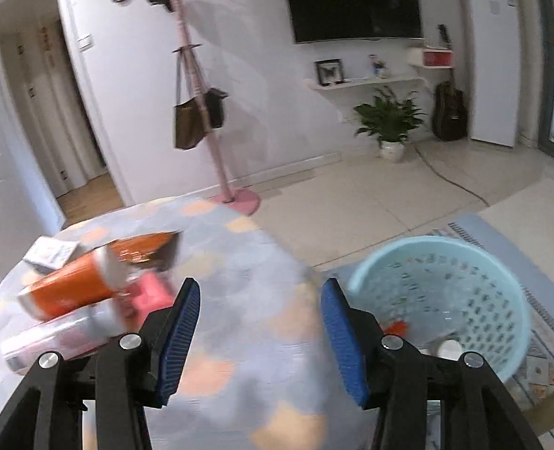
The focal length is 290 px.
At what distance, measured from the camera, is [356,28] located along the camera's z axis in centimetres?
153.1

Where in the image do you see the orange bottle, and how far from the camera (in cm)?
(68, 285), 23.2 cm

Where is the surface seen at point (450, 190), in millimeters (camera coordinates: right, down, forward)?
(1107, -213, 1603)

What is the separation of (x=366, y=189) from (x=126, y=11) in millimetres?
1822

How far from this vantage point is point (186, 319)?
0.296 feet

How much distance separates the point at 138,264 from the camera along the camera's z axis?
0.31 metres

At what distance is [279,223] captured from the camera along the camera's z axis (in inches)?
63.73

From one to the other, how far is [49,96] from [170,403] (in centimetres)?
338.3

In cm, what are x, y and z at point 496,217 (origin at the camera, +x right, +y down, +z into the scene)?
(75.0, -2.1, 77.9)

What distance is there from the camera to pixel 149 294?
276 mm

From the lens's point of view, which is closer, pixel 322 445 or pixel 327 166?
pixel 322 445

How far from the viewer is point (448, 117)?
2.05 meters

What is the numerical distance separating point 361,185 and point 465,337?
1.47 meters

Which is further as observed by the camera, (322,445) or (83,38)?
(83,38)

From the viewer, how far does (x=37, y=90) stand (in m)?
2.03

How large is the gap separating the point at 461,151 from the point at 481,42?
0.96m

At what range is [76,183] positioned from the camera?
2754mm

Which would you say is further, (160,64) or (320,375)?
(160,64)
